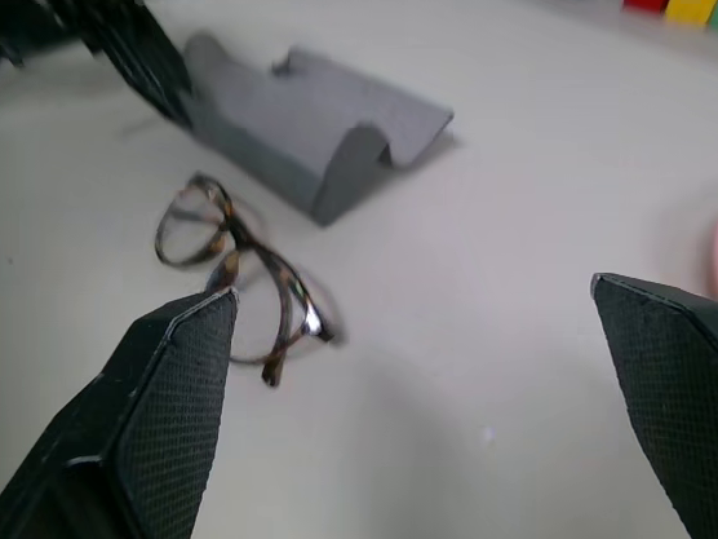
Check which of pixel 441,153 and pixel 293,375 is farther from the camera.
pixel 441,153

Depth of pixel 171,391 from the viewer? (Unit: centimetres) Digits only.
6.9

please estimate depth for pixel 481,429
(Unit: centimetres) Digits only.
17.7

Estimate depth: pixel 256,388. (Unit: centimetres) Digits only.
19.8

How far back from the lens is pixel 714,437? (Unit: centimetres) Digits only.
6.6

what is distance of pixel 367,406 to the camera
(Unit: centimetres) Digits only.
19.1

